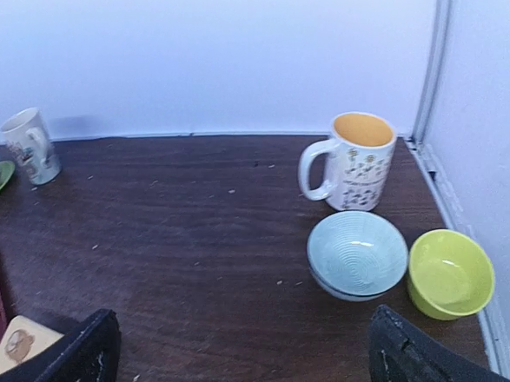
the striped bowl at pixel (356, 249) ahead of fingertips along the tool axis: 20.0 centimetres
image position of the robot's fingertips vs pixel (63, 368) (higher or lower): Higher
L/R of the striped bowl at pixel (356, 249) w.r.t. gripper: Right
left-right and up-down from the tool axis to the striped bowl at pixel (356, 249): Right: 13.9 centimetres; down: 12.9 centimetres
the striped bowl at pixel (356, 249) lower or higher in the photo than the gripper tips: Higher
